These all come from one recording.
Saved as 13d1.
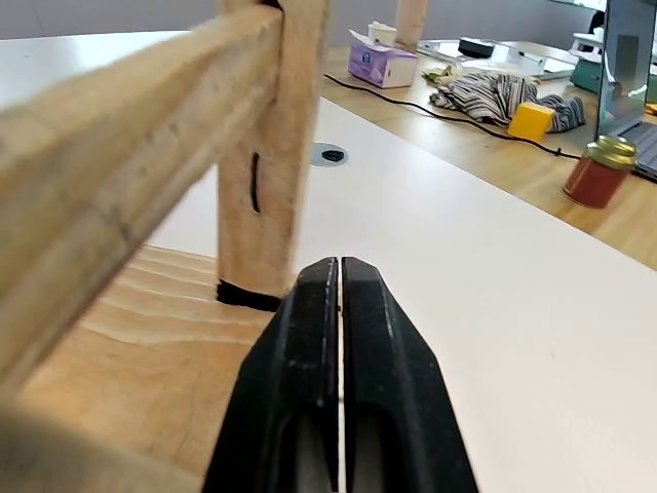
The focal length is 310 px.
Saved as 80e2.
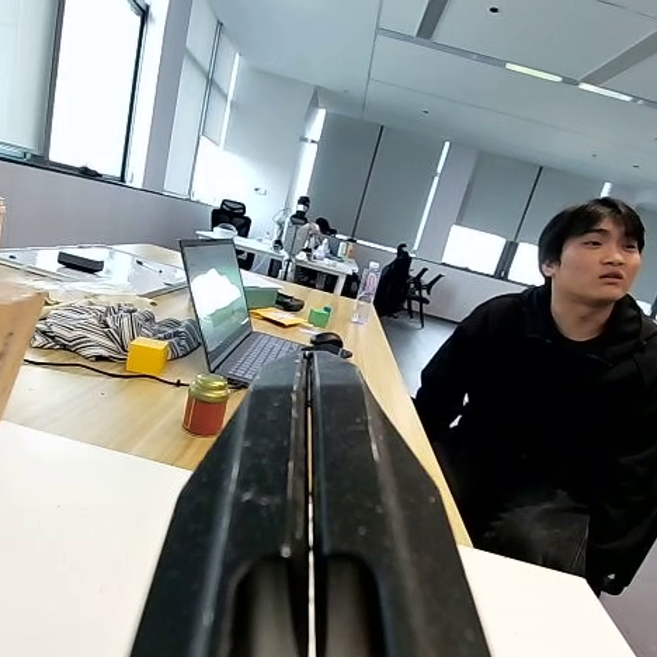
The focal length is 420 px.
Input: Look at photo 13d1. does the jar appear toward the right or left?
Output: right
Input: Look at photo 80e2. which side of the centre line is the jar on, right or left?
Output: left
